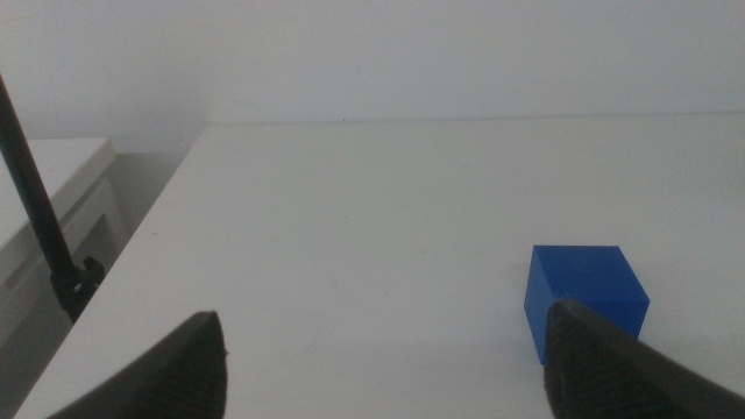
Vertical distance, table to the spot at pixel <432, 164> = 0.000 m
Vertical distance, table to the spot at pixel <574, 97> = 0.025 m
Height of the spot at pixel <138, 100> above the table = 0.038 m
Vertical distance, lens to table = 0.250 m
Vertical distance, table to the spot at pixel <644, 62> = 0.063 m
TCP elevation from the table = 0.160 m
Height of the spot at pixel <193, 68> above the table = 0.073 m
